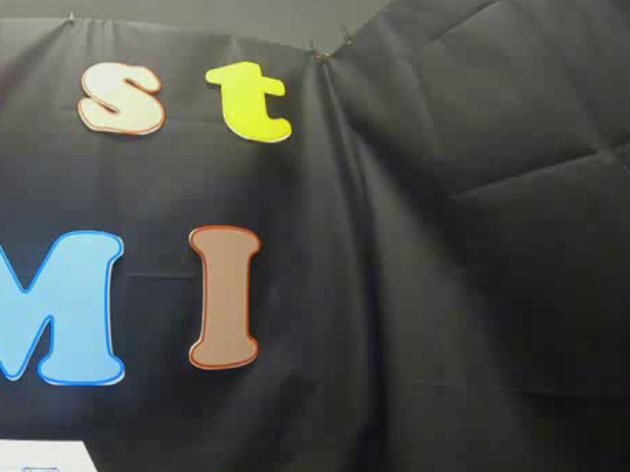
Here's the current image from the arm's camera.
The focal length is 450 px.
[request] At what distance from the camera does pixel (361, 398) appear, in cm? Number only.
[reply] 84
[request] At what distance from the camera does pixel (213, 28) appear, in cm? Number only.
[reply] 120
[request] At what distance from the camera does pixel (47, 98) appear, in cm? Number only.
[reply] 77
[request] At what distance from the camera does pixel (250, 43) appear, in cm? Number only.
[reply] 113
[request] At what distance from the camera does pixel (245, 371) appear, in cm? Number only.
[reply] 79
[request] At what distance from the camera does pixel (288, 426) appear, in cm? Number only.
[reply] 80
